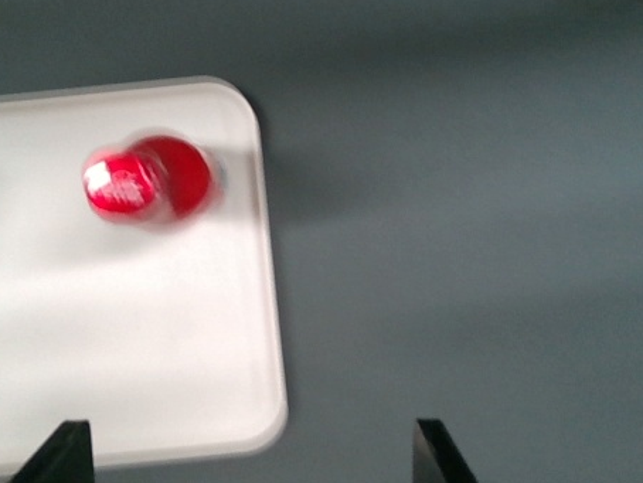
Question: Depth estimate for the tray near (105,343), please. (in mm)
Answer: I'd estimate 385 millimeters.

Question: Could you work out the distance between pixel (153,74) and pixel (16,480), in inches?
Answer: Roughly 12.7 inches in a straight line.

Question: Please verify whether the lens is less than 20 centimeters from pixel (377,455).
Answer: no

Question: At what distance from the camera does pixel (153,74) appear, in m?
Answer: Looks like 0.378 meters.

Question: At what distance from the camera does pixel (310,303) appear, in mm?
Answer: Roughly 403 millimeters from the viewpoint.

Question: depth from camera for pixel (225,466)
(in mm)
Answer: It's about 407 millimeters away.

